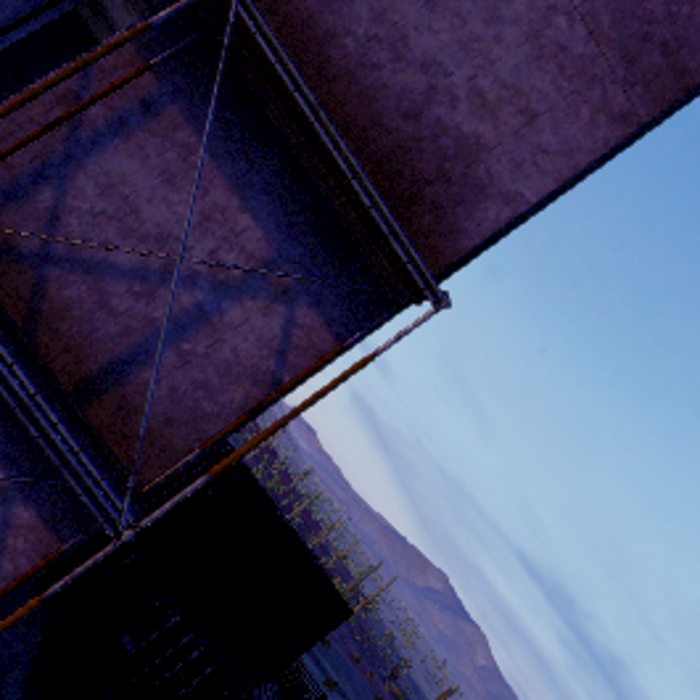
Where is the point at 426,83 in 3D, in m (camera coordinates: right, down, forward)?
(0.98, -3.44, 10.60)

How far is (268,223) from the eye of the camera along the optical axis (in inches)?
405

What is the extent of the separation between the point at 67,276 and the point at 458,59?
18.2 feet

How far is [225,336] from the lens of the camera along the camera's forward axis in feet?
33.7

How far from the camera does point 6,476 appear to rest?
9.67 metres

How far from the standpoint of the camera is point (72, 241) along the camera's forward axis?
9.63m

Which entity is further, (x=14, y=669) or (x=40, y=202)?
(x=14, y=669)

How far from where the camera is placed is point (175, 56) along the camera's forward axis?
390 inches

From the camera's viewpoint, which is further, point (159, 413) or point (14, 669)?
point (14, 669)

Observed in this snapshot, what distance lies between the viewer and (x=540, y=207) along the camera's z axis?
11.2m

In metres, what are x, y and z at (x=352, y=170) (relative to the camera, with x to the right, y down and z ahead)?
(0.03, -1.98, 9.09)

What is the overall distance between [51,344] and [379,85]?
16.6ft

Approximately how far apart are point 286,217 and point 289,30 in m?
2.30

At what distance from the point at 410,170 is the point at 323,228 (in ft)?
4.46

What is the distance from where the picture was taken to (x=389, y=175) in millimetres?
10579

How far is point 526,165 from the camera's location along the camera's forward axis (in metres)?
11.0

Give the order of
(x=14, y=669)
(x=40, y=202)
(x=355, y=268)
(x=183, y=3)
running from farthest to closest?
(x=14, y=669) → (x=355, y=268) → (x=40, y=202) → (x=183, y=3)

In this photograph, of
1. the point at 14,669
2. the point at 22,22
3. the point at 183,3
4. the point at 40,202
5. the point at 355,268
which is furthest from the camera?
the point at 22,22

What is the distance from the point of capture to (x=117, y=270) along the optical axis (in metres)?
9.94

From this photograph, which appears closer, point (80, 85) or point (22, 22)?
point (80, 85)

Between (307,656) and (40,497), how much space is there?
70.5 m

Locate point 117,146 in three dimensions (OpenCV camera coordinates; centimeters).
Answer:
(-272, -242, 984)

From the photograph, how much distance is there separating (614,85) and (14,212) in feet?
25.6
